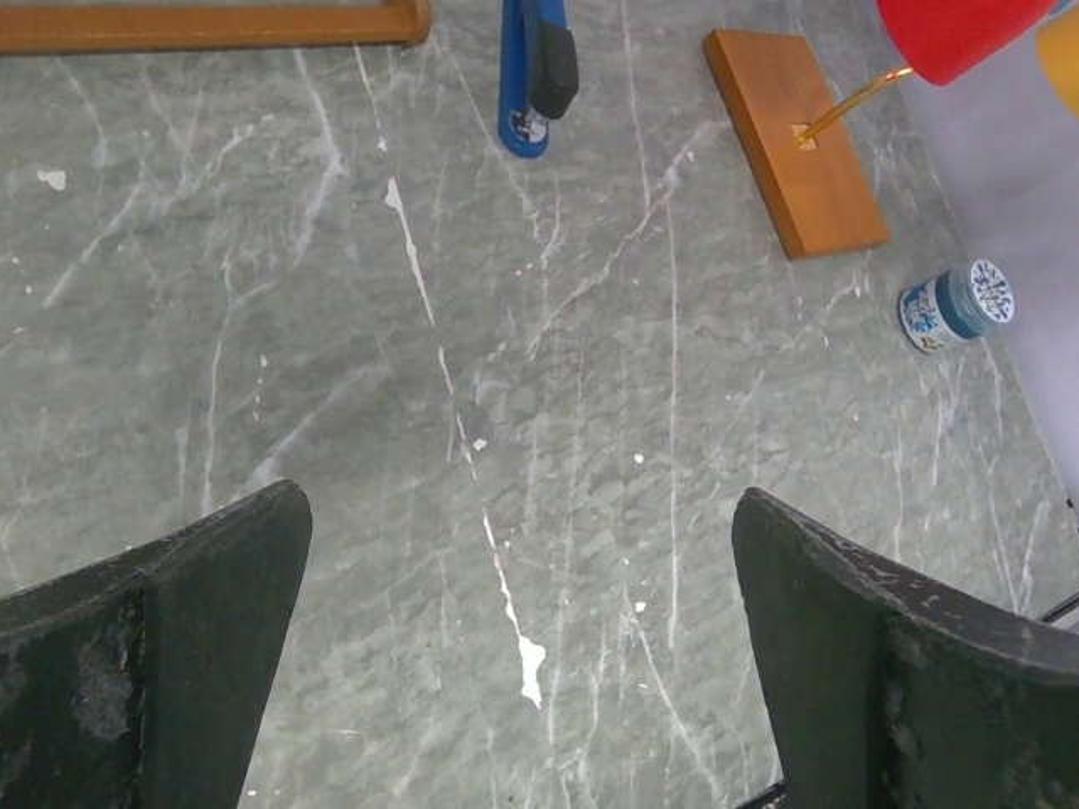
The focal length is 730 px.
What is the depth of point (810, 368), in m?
0.584
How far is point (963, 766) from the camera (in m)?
0.067
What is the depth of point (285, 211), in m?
0.417
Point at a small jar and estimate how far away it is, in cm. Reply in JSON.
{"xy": [958, 304], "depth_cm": 61.2}
